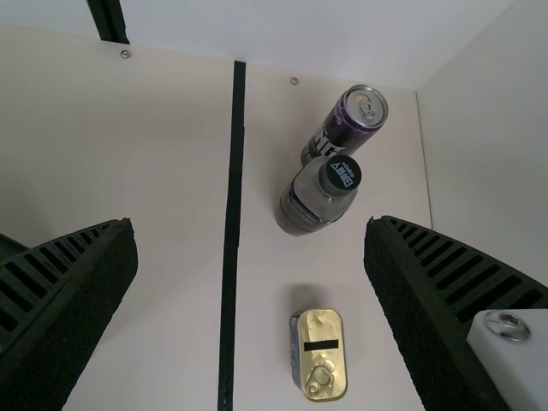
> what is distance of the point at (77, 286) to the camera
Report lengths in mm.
79 mm
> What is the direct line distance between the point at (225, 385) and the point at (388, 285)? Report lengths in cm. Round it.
37 cm
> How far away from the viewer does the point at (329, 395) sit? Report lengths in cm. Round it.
38 cm
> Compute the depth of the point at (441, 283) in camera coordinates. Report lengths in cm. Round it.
8 cm
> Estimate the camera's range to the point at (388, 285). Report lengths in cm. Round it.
10 cm
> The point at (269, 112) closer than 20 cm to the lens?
no
